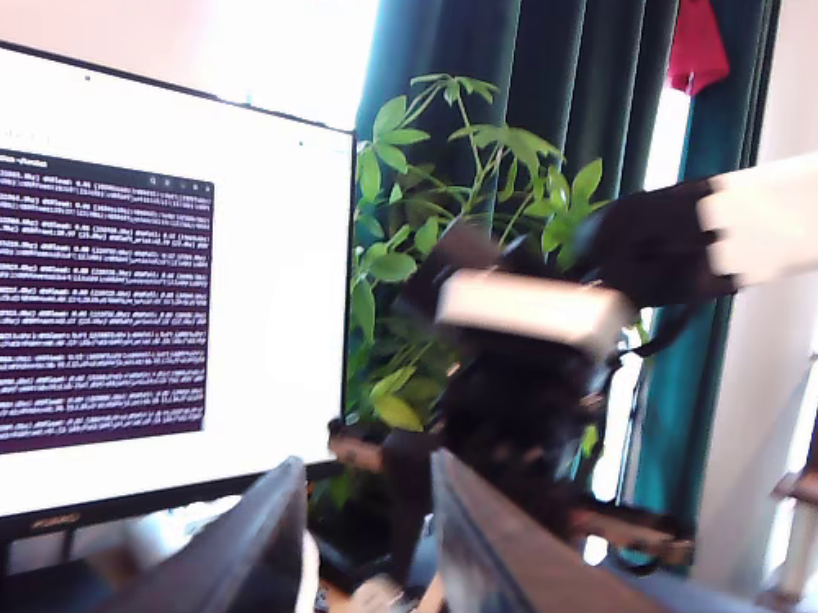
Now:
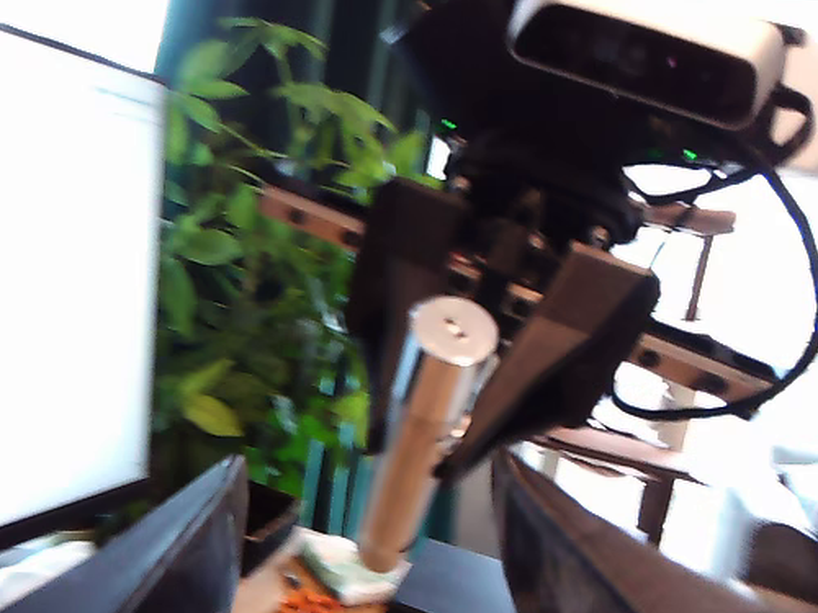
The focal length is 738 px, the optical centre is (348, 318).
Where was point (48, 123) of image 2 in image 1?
[264, 171]
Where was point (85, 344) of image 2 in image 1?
[290, 341]
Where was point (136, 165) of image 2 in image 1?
[331, 201]
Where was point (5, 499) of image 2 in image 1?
[229, 457]
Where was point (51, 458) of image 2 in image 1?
[263, 430]
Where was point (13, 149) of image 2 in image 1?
[239, 191]
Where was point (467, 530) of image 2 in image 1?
hidden
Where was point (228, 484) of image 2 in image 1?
on the gripper
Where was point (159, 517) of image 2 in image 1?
on the gripper
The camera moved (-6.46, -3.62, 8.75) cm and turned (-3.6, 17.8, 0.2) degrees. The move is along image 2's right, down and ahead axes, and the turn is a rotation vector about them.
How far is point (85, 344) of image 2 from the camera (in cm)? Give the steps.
Match in image 1: (290, 341)
Lens distortion: small
Corrected for the turn = (290, 341) rotated by (3.6, -17.8, -0.2) degrees = (45, 295)
Disparity in y = 295 - 344 = -49 px
Pixels from centre = 295 - 318 = -23 px
Depth = (focal length · move down - pixels from centre · move ahead) / disparity = (738 · (-3.62) - (-23) · 8.75) / (-49) = (-2671.56 - (-201.25)) / (-49) = -2470.31 / (-49) = 50.4 cm
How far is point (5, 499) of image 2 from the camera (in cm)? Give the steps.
Match in image 1: (229, 457)
Lens distortion: small
Corrected for the turn = (229, 457) rotated by (3.6, -17.8, -0.2) degrees = (-24, 422)
Disparity in y = 422 - 499 = -77 px
Pixels from centre = 422 - 318 = 104 px
Depth = (focal length · move down - pixels from centre · move ahead) / disparity = (738 · (-3.62) - 104 · 8.75) / (-77) = (-2671.56 - 910) / (-77) = -3581.56 / (-77) = 46.5 cm
